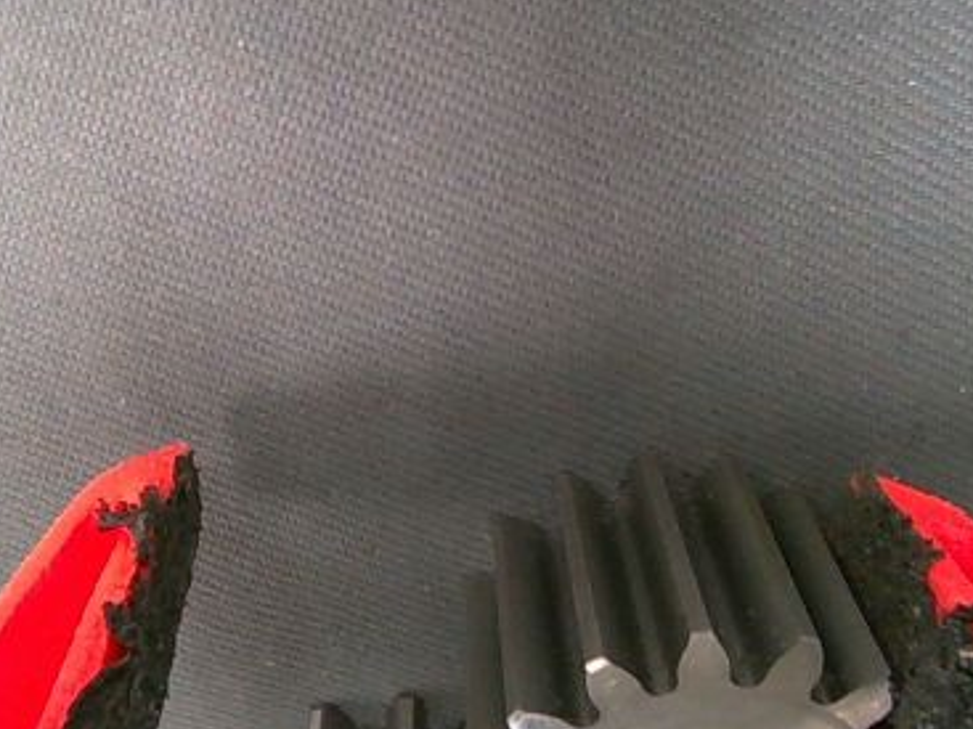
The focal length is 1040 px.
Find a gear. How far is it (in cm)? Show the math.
Position in the image: (682, 682)
Endpoints: (470, 669), (886, 669)
Span in the image = 886 − 470 = 416 px
True span ≈ 3.5 cm
Depth = focal length × true span / span in the image = 1040 × 3.5 / 416 = 8.8 cm
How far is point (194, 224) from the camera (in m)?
0.094
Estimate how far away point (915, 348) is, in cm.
10.0
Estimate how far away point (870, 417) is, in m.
0.104
